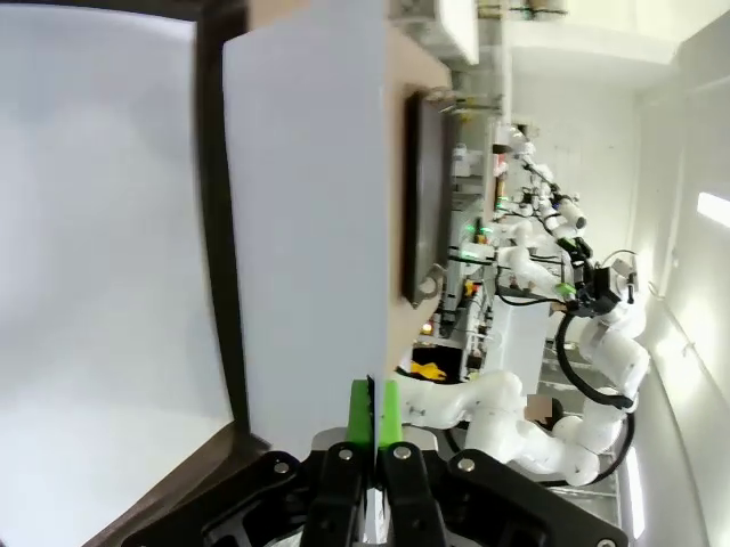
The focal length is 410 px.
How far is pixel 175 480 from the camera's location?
255 millimetres

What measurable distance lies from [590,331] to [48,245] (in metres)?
0.930

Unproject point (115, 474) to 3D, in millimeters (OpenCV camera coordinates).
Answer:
(-159, 114, 203)

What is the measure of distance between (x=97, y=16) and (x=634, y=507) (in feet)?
15.209

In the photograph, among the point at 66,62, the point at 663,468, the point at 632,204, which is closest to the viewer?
the point at 66,62

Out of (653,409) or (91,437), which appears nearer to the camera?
(91,437)

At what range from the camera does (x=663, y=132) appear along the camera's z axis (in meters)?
3.644

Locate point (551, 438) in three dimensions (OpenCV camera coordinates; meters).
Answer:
(0.505, 0.411, 1.029)

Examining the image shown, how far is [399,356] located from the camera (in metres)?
0.816

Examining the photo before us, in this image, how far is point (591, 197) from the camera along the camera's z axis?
4708 mm

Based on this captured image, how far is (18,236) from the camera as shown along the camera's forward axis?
5.39 inches

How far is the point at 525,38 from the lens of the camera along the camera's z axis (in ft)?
12.154

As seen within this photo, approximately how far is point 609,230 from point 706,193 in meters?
2.001

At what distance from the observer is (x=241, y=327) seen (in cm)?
28.9

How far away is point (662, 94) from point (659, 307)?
2517mm

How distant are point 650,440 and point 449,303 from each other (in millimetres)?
2774

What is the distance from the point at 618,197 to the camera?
14.940 ft

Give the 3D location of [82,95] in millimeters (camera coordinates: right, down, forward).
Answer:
(-144, -98, 152)

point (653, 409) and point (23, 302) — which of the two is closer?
point (23, 302)

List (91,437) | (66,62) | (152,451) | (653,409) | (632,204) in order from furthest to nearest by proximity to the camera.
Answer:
1. (632,204)
2. (653,409)
3. (152,451)
4. (91,437)
5. (66,62)

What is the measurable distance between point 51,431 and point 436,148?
2.696ft

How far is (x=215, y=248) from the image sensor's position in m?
0.269
